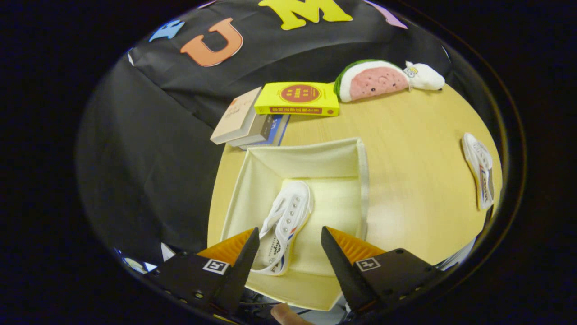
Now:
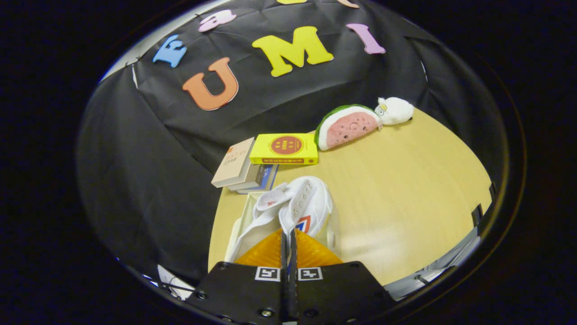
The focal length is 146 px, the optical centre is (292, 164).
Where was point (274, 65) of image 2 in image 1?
[285, 19]
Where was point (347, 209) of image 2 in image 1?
[374, 175]
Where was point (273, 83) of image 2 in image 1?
[284, 36]
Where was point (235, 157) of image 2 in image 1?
[238, 108]
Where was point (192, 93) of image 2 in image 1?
[191, 53]
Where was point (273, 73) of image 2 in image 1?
[283, 26]
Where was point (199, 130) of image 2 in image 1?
[199, 87]
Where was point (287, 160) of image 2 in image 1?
[301, 109]
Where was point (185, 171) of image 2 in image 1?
[186, 132]
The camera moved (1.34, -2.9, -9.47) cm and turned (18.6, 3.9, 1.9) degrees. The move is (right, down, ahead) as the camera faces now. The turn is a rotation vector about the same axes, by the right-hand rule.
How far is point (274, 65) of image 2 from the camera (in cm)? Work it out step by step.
In image 1: (285, 19)
Lens distortion: too large to triangulate
Depth by eye ≈ 57.8 cm
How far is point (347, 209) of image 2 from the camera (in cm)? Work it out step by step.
In image 1: (374, 175)
Lens distortion: too large to triangulate
Depth by eye ≈ 37.8 cm
